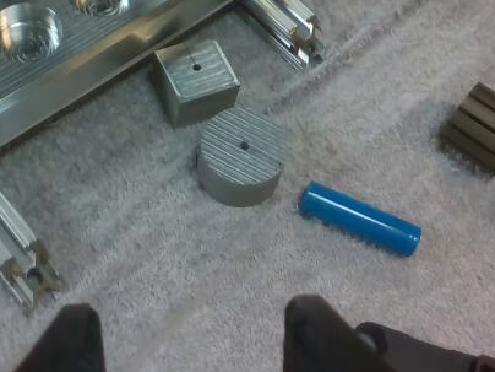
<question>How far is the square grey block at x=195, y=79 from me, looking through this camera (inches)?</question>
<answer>16.4 inches</answer>
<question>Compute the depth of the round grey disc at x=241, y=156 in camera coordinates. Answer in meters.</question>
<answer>0.395 meters</answer>
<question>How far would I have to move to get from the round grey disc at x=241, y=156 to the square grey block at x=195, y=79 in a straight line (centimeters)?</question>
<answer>5.4 centimeters</answer>
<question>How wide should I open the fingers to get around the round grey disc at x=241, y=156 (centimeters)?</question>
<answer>4.6 centimeters</answer>
